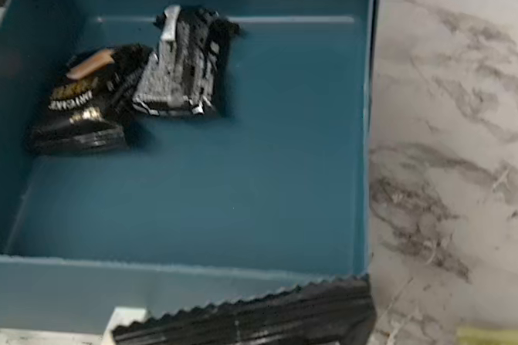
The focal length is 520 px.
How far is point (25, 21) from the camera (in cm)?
27.3
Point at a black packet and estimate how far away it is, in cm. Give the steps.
Position in the image: (86, 113)
Edge pixels: (73, 153), (100, 48)
Span in pixels = √((100 − 73)² + (153 − 48)²) = 108 px
True span ≈ 5.9 cm
Distance from the camera = focal length × true span ÷ span in pixels = 520 × 5.9 ÷ 108 = 28.4 cm
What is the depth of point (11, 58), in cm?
26.4
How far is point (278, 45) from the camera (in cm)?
30.5
